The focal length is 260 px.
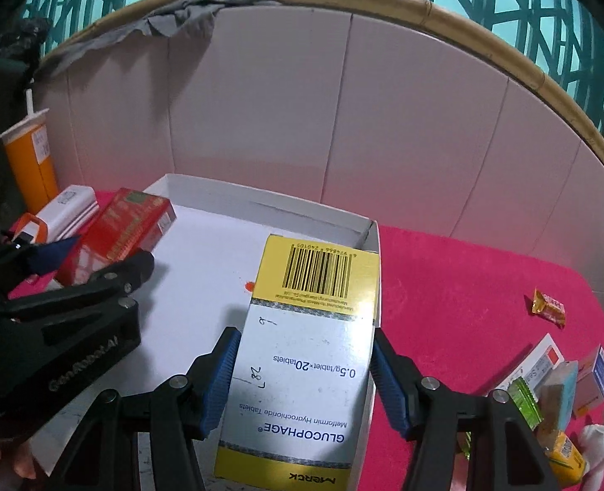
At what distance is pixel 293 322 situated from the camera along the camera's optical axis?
0.335ft

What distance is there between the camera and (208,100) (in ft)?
0.794

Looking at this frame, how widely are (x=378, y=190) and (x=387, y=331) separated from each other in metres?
0.173

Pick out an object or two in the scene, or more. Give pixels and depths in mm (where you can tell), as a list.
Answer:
- green sachet [523,398]
- pink table [450,293]: 243 mm
- candy wrapper [548,306]
- white plush toy [599,443]
- yellow-and-white pill box [305,352]: 95 mm

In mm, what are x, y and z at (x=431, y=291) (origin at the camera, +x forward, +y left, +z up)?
(244, -138, -47)

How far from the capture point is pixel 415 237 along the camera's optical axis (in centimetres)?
31.6

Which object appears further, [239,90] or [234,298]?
[239,90]

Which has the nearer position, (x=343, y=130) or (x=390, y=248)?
(x=343, y=130)

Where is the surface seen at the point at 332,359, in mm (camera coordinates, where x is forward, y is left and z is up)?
(94, -12, -45)

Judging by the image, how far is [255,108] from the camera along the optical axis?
9.81 inches

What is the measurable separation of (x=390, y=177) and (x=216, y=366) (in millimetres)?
278

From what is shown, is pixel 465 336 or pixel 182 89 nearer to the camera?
pixel 465 336

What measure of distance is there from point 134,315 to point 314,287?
0.076 meters

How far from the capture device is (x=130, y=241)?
0.126 meters

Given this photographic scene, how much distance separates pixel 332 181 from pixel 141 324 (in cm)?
25.3

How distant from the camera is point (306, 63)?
8.46 inches

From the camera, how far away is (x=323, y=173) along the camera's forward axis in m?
0.294

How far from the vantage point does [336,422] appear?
8.0 cm
